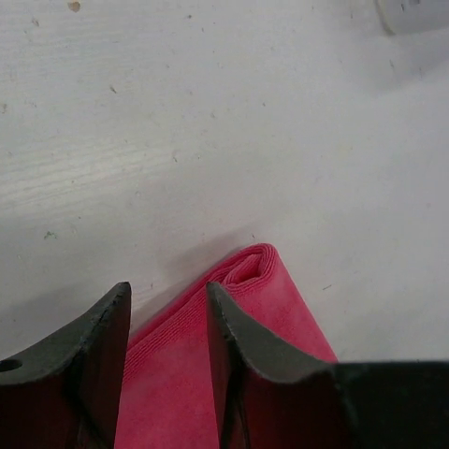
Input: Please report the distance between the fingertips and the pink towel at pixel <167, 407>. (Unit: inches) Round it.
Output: roughly 4 in
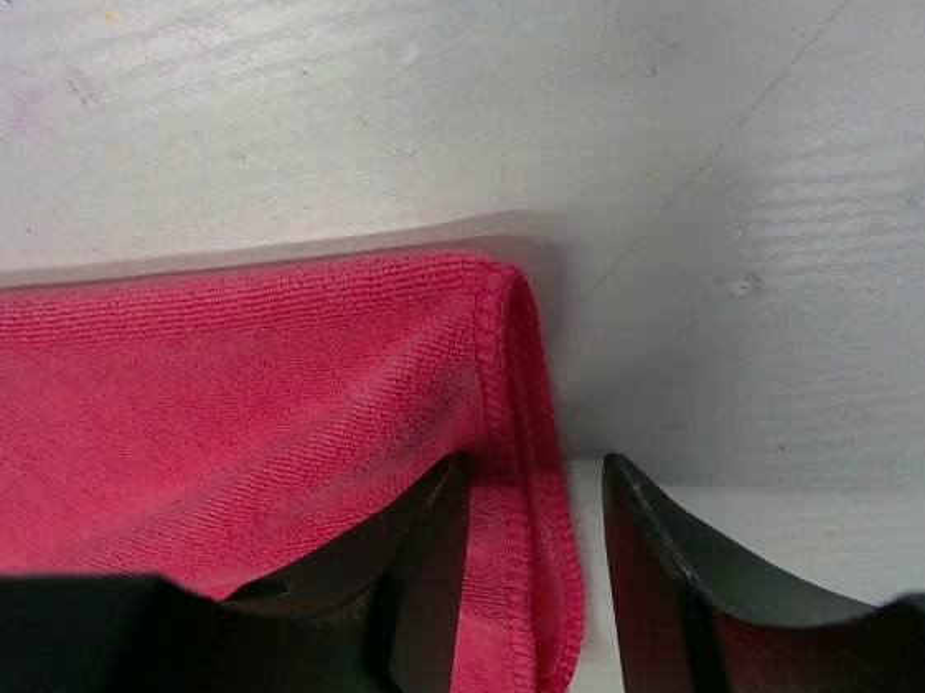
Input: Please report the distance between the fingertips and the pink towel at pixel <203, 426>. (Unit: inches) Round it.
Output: roughly 3 in
